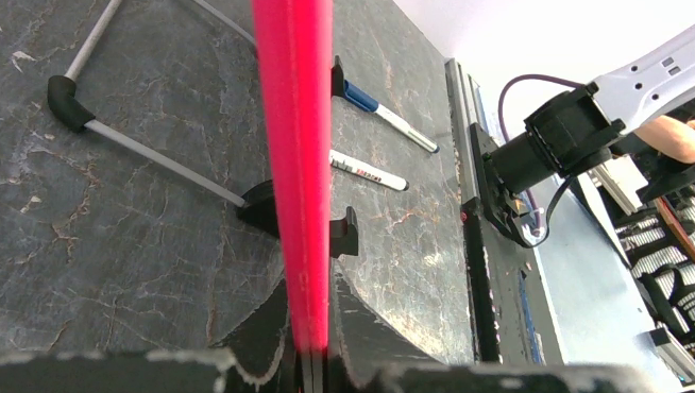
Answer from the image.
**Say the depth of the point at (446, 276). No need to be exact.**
Roughly 38 cm.

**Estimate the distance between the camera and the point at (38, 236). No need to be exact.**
Roughly 16 cm.

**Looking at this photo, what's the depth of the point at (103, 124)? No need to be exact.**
Roughly 20 cm.

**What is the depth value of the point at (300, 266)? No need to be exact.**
Roughly 6 cm.

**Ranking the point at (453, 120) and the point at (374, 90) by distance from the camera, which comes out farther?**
The point at (453, 120).

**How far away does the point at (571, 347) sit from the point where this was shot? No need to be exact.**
Roughly 50 cm.

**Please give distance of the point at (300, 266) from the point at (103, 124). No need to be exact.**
Roughly 18 cm.

